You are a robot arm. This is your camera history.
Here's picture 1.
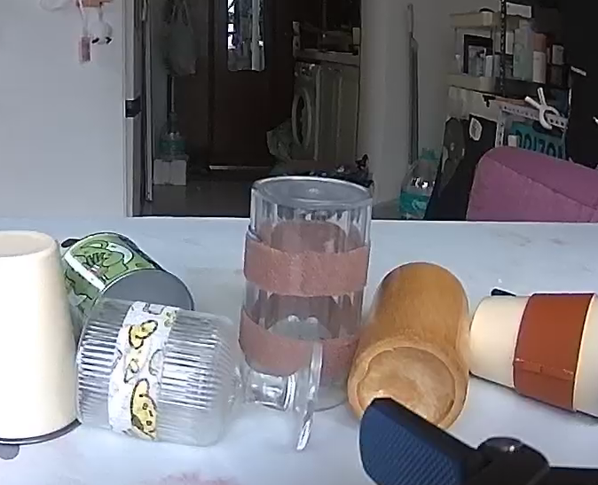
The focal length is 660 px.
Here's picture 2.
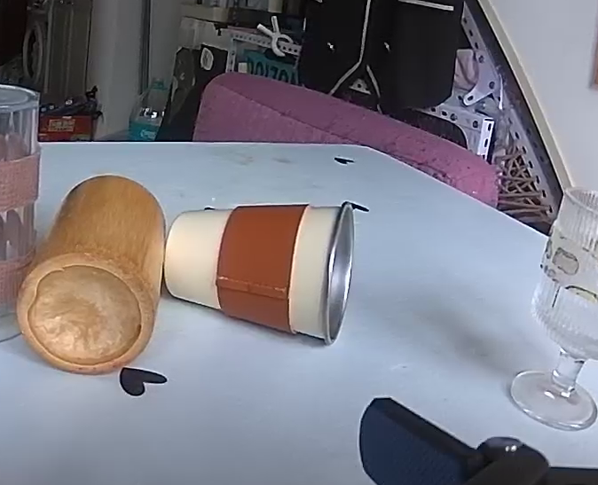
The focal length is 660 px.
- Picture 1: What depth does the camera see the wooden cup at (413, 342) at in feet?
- 1ft
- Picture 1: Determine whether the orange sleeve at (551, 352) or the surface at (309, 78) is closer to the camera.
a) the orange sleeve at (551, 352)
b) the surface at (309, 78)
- a
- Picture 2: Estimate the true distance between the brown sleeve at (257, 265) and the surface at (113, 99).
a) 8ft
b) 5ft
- a
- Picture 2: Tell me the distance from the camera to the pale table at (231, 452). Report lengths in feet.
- 1ft
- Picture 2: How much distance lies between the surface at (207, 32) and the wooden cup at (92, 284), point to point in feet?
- 6ft
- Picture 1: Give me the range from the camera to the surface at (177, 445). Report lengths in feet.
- 1ft
